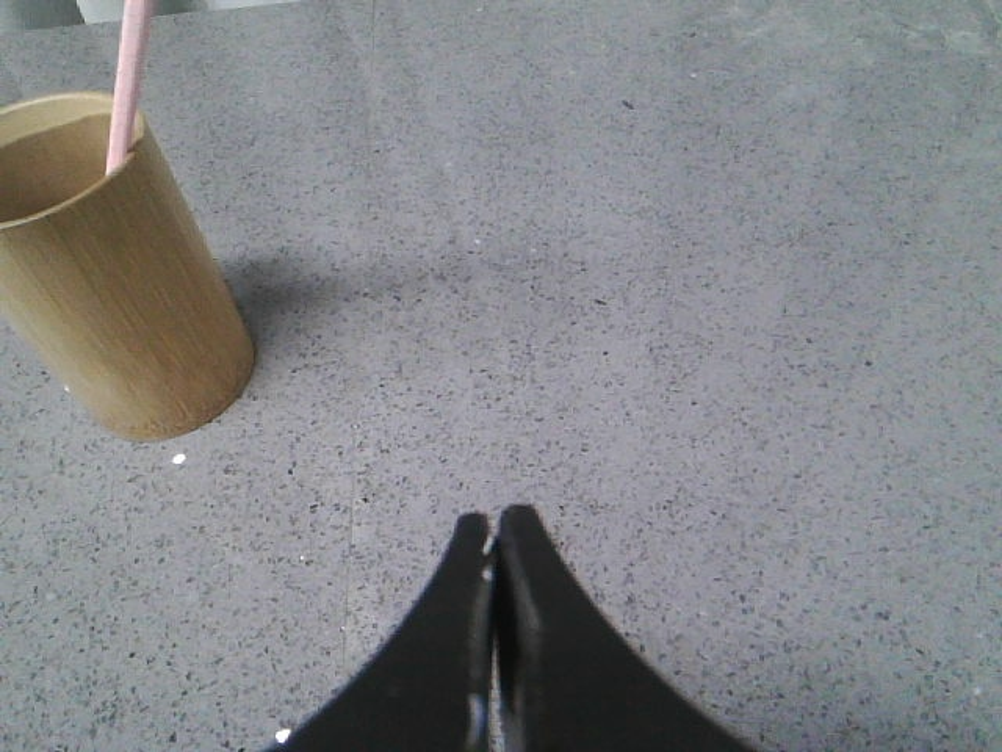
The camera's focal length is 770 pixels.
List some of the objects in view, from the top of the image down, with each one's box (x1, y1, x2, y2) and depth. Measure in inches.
- pink stick: [106, 0, 153, 174]; 9.6 in
- bamboo cup: [0, 92, 254, 440]; 11.1 in

